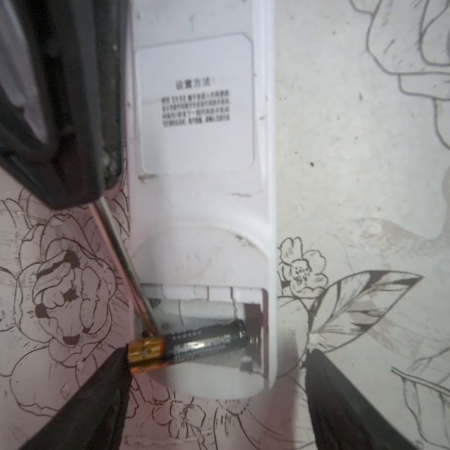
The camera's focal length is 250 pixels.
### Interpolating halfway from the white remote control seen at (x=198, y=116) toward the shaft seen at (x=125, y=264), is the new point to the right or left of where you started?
Left

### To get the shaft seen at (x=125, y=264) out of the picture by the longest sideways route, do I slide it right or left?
Right

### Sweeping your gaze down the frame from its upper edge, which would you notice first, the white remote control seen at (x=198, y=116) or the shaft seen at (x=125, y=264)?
The white remote control

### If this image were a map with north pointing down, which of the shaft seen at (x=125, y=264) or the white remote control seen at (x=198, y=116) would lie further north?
The shaft

